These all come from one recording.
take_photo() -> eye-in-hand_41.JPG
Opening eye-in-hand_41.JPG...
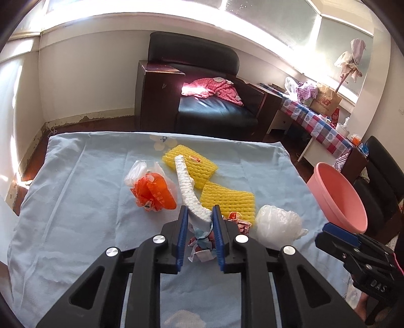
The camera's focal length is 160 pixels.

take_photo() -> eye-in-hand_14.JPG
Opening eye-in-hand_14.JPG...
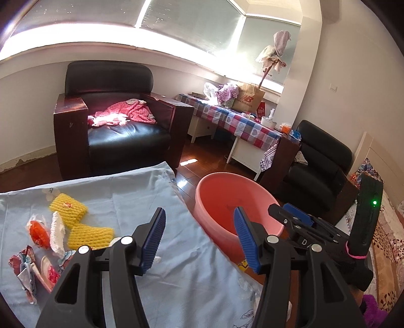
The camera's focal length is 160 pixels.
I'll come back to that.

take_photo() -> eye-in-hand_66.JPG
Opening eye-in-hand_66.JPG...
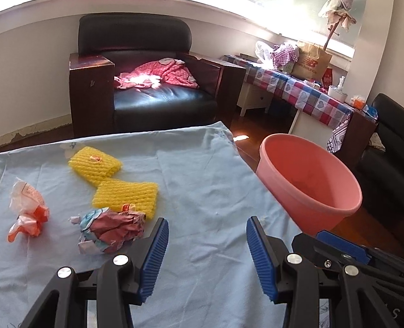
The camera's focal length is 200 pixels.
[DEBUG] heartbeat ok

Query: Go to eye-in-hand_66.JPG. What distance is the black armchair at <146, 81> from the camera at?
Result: 99.4 cm.
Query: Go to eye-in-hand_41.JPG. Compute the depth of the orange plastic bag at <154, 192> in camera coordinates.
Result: 14.1 cm.
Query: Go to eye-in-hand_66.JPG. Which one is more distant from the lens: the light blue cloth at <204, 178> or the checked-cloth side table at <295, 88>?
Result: The checked-cloth side table.
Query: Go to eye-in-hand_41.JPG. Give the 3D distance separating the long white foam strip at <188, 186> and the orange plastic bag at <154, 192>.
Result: 3.2 cm.
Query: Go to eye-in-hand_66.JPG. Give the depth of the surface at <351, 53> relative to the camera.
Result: 130.6 cm.
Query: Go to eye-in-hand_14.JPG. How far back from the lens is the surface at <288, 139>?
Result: 113.5 cm.
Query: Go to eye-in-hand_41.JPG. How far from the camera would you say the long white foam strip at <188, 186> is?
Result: 14.7 cm.
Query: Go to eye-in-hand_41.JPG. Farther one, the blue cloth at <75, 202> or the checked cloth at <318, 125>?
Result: The checked cloth.
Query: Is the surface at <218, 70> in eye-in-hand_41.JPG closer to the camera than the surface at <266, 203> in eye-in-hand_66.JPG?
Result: Nope.
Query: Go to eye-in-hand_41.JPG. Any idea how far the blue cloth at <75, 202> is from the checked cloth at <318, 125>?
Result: 163.0 cm.
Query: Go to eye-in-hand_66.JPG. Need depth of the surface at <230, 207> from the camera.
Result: 26.9 cm.
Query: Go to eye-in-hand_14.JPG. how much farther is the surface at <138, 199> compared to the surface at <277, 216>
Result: 12.2 cm.
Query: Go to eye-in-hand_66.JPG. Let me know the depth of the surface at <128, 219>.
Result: 19.6 cm.
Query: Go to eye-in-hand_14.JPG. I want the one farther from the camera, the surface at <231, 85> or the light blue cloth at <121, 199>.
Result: The surface at <231, 85>.
